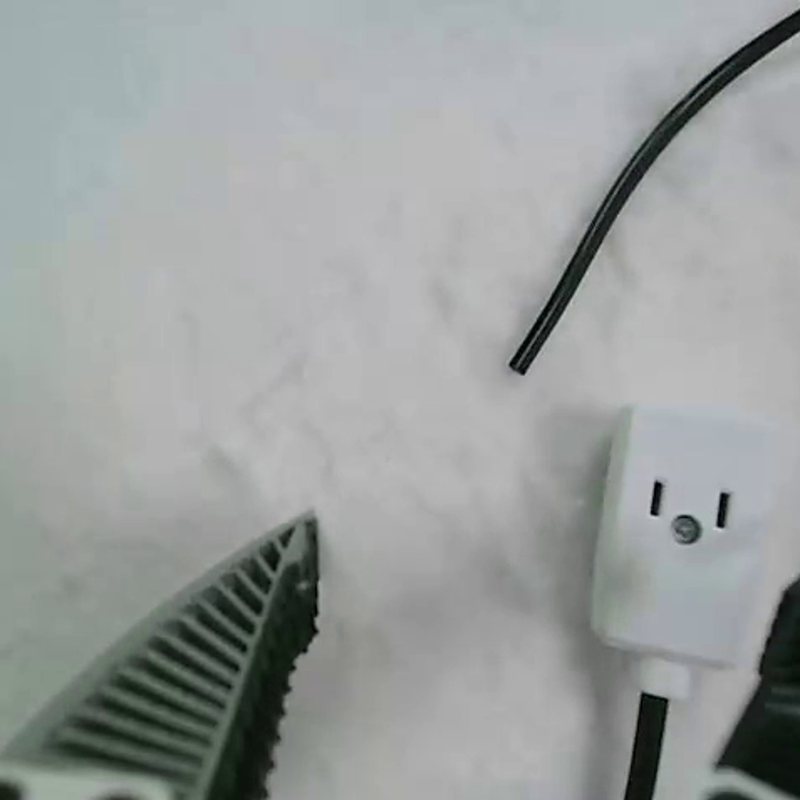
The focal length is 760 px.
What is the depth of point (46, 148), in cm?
19.2
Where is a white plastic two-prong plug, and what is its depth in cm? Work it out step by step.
Location: (688, 487)
Edge pixels: (660, 694), (700, 414)
Span in pixels = √((700 − 660)² + (694 − 414)²) = 283 px
Physical span ≈ 5.1 cm
Distance from the camera = focal length × physical span / span in pixels = 760 × 5.1 / 283 = 13.7 cm
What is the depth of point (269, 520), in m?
0.170
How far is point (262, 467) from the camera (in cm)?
17.2
